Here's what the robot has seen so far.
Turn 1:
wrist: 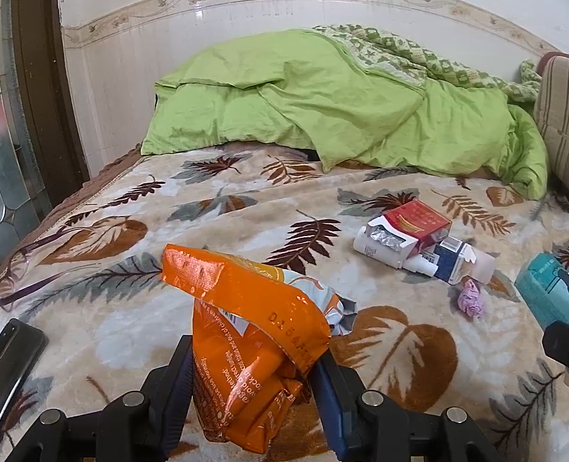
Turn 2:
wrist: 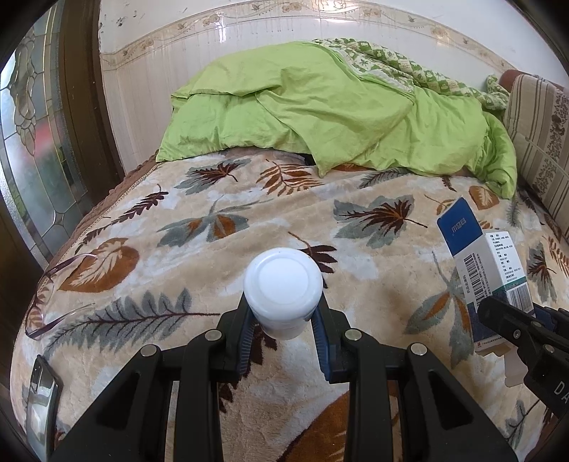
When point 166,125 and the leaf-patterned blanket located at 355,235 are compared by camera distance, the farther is point 166,125.
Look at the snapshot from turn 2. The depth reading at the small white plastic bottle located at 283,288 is 7.6 centimeters.
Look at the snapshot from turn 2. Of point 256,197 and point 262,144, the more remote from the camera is point 262,144.
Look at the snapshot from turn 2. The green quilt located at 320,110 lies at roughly 38.7 centimeters from the camera.
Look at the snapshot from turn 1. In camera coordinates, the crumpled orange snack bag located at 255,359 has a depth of 8.0 centimeters.
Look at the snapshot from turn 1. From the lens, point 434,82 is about 65.5 centimeters away.
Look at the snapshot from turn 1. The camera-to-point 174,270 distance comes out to 10.2 centimeters.
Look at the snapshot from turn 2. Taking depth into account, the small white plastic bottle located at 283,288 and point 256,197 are 29.7 centimeters apart.
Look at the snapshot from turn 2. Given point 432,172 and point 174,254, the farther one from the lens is point 432,172.
